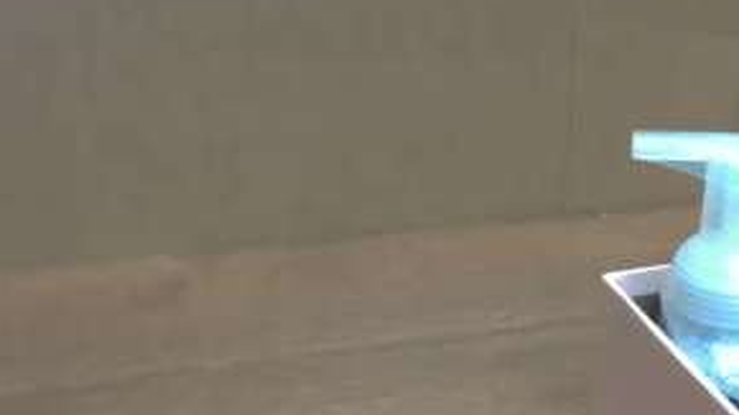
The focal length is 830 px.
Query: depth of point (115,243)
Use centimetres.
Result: 61.1 cm
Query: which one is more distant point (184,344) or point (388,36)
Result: point (388,36)
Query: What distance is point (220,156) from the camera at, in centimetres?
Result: 59.7 cm
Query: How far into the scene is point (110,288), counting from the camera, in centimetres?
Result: 57.2 cm
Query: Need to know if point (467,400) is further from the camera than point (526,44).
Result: no
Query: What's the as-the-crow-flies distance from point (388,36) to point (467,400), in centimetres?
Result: 26.9 cm
